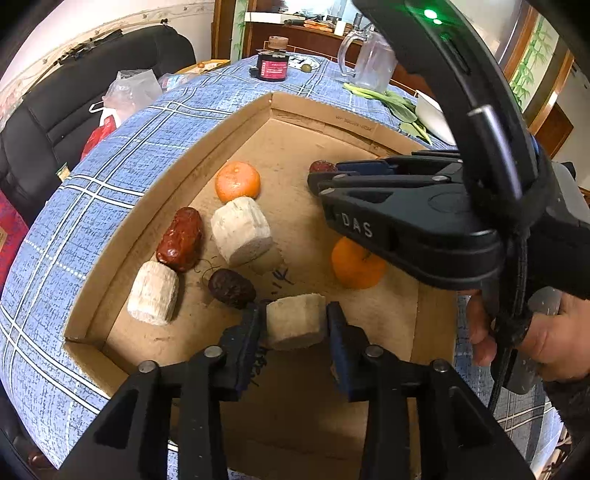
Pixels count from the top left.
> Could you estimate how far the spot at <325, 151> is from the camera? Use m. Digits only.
0.226
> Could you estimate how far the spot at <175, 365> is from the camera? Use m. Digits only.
0.070
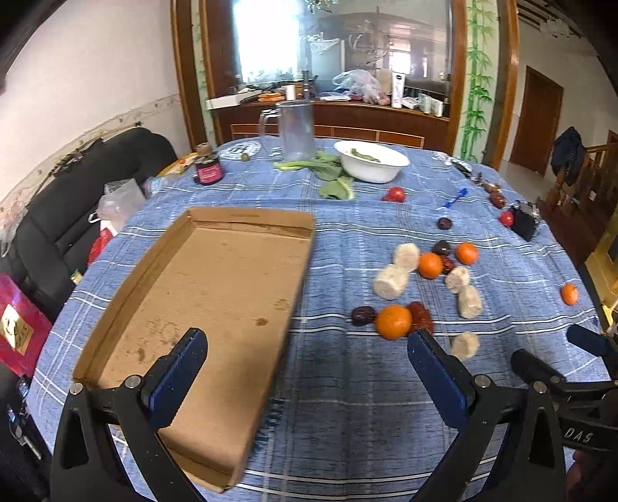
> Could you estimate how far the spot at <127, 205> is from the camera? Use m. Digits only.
0.638
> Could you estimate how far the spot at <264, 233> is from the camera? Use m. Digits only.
0.332
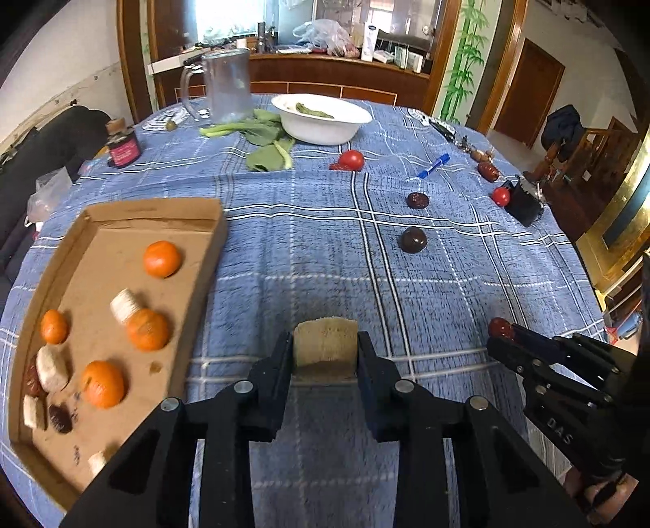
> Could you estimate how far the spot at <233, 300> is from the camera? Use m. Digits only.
0.186
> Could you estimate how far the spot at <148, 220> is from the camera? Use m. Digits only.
0.213
